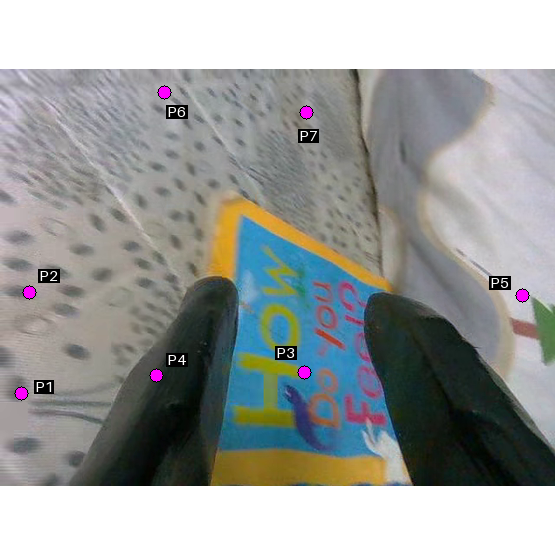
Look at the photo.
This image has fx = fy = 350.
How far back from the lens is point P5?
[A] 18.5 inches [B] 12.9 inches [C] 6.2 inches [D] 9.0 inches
D
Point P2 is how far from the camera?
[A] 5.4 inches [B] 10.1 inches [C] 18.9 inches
A
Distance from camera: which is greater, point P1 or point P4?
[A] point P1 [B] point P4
A
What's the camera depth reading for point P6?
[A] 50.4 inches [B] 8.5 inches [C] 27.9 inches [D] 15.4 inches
B
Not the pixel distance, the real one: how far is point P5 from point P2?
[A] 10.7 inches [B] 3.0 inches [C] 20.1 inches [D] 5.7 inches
A
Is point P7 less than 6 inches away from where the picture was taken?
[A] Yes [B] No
B
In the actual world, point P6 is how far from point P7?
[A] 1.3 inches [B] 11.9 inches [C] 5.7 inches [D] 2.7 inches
C
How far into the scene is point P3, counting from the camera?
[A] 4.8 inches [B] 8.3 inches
B
